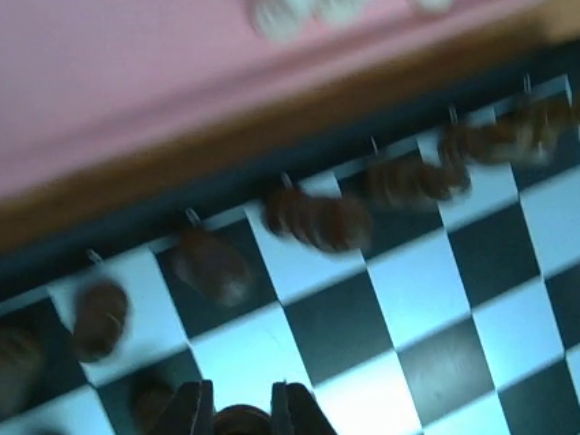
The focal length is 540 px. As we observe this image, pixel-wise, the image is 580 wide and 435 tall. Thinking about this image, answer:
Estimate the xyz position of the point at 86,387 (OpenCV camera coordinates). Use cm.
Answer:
(-6.1, 5.1, 15.4)

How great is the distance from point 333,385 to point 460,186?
7.9cm

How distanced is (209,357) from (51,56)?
0.106 meters

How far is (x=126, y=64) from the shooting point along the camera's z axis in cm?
16.6

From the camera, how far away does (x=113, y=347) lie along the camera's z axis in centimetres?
11.9

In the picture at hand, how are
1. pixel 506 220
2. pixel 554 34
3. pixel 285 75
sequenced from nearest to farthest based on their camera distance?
1. pixel 285 75
2. pixel 506 220
3. pixel 554 34

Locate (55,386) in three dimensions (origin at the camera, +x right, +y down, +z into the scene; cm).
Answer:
(-6.9, 5.0, 15.1)

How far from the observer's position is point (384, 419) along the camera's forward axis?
0.184 metres

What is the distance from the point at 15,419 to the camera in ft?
0.486

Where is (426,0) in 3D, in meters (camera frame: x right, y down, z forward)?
(0.047, -0.075, 0.190)

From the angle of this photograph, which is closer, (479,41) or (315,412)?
(315,412)

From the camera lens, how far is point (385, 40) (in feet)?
0.596

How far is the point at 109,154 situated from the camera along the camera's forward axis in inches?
6.10

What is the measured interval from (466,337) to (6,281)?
0.152m

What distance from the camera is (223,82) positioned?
17.5 cm

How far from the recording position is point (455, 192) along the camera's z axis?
0.141m

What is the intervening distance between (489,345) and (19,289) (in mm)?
158

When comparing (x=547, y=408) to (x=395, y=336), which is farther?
(x=547, y=408)

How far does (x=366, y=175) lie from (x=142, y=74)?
0.260 ft

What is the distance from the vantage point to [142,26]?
16.7cm

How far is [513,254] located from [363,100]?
77 millimetres

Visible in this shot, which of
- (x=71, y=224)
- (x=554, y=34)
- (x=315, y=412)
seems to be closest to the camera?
(x=315, y=412)

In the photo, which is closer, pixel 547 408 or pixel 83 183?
pixel 83 183
